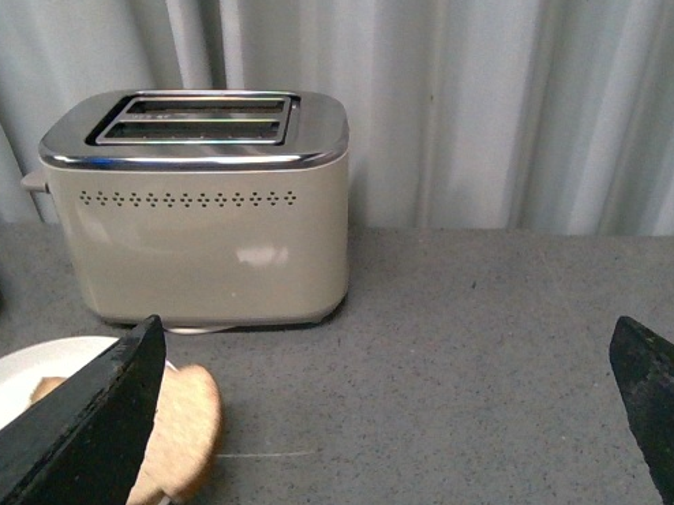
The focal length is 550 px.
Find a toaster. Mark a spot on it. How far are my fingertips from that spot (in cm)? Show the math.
Where the fingertips would meet: pixel (375, 330), depth ≈ 10.0 cm
Toaster: pixel (199, 201), depth ≈ 42.3 cm
Forward = object depth - fingertip depth = 42.3 - 10.0 = 32.3 cm
Right of the fingertips ≈ -11.1 cm
Down from the fingertips ≈ -2.8 cm
Straight-line distance = √(forward² + right² + down²) = √(32.3² + (-11.1)² + (-2.8)²) = 34.3 cm
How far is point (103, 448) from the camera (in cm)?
7.7
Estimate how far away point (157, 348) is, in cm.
9.6
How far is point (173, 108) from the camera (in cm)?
50.2
